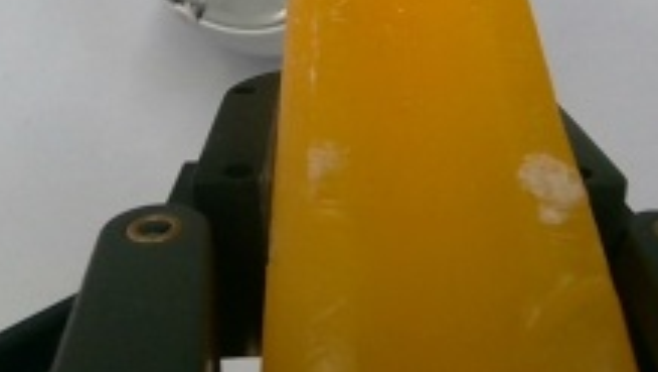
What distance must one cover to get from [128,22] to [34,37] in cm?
3.9

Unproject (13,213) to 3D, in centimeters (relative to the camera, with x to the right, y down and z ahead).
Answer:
(-12.1, 1.0, 25.3)

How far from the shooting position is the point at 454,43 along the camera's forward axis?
9.0 cm

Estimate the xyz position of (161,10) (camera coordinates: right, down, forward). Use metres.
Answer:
(-0.069, -0.072, 0.268)

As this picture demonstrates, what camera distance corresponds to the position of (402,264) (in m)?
0.07

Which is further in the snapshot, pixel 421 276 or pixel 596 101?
pixel 596 101

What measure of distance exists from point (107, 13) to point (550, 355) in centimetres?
24.9

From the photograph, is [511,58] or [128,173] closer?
[511,58]

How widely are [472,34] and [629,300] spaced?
0.04 m

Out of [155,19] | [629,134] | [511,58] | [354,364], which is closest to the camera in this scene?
[354,364]

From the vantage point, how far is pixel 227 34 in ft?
0.70

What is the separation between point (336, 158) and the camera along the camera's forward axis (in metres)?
0.08

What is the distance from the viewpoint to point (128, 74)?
263 millimetres

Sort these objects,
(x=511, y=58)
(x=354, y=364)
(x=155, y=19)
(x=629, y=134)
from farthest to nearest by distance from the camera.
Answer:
(x=155, y=19), (x=629, y=134), (x=511, y=58), (x=354, y=364)

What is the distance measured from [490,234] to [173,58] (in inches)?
8.41

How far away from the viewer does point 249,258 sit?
0.09 meters

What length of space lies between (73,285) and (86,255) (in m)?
0.01

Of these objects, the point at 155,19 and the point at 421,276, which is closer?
the point at 421,276

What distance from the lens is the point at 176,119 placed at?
25.8cm

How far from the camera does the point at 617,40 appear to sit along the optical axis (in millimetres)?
252

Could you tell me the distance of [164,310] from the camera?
0.07 meters

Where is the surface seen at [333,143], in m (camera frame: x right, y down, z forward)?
(0.001, -0.005, 0.081)
